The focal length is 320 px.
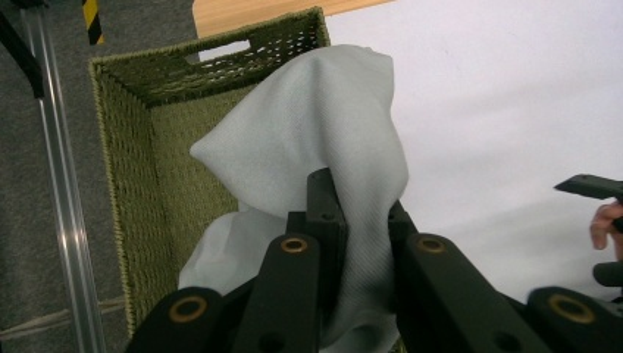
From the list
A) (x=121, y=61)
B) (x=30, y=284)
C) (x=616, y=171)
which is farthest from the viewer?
(x=30, y=284)

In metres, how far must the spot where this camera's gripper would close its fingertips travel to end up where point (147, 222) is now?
0.333

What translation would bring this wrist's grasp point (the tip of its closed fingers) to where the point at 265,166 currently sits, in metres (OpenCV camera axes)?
(-0.028, -0.011, 0.010)

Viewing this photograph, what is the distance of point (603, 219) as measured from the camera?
0.277m

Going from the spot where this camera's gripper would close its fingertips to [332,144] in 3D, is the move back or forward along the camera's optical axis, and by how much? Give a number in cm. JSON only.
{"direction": "back", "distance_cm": 2.1}

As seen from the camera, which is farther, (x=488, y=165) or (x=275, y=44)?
(x=488, y=165)

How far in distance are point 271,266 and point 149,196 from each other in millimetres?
380

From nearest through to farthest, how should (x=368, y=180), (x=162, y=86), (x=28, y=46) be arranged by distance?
(x=368, y=180)
(x=162, y=86)
(x=28, y=46)

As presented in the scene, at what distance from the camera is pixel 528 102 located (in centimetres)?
45.4

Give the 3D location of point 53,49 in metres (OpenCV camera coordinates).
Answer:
(-0.993, -0.490, 1.216)

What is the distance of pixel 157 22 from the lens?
1214 millimetres

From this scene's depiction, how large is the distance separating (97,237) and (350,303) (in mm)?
1331

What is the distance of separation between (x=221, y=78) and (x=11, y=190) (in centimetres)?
125.5

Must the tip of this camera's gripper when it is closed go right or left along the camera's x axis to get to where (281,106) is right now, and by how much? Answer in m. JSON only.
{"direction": "left", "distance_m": 0.020}

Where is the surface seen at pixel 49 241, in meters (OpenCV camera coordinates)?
(-0.955, 0.237, 1.150)

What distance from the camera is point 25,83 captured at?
122.8 cm

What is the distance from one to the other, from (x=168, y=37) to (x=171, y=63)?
0.994 m

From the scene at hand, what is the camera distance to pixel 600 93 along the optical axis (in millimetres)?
456

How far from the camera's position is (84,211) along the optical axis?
1.159 metres

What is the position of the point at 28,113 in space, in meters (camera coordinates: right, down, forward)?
(-1.084, -0.240, 1.211)

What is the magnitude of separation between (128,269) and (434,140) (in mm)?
404

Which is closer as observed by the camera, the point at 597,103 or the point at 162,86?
the point at 162,86

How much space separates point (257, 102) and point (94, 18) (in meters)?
1.493

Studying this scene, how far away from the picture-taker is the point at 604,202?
0.433 metres

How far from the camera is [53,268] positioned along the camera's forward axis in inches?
44.85

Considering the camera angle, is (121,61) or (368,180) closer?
(368,180)

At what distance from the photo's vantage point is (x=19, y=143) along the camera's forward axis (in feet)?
3.924
